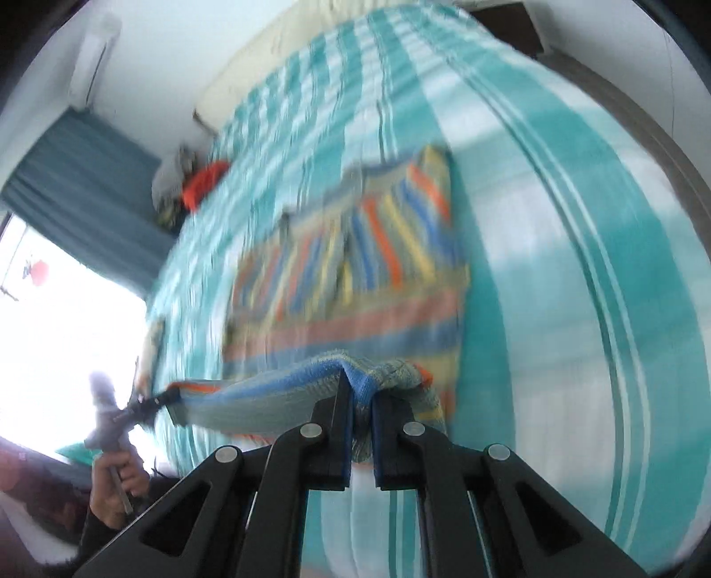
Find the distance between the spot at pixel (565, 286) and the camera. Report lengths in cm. ~15.6 cm
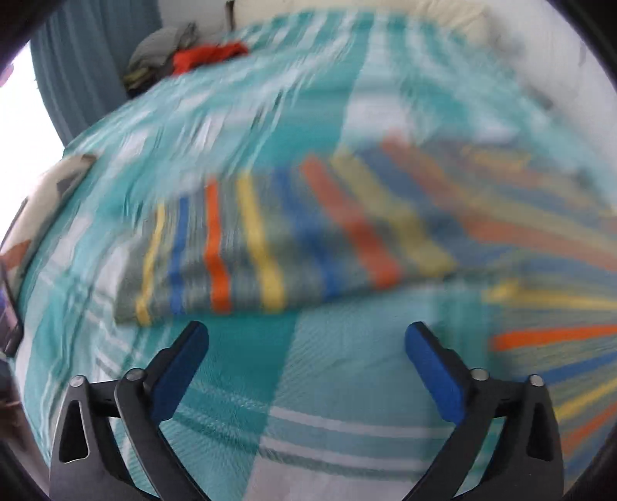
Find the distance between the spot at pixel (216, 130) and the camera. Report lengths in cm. ~22.2 cm
